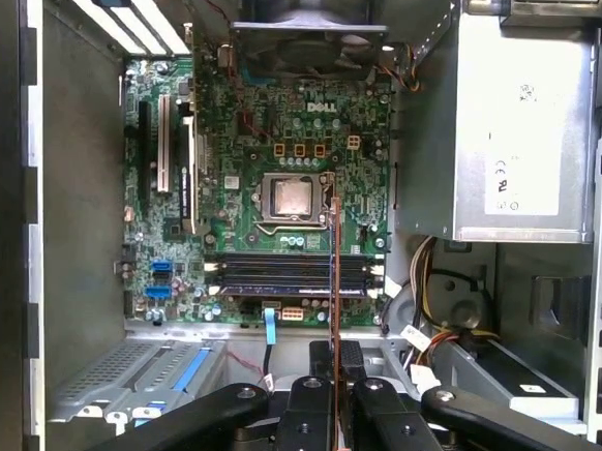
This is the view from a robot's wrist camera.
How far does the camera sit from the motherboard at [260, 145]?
That's 15 in.
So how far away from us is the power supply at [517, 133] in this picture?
9 in from the camera.
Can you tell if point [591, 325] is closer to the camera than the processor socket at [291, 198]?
Yes
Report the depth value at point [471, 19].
Its depth is about 9 in.
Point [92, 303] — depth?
Estimated at 13 in.
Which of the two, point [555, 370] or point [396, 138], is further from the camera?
Point [396, 138] is more distant.
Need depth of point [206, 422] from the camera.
Approximately 4 in.
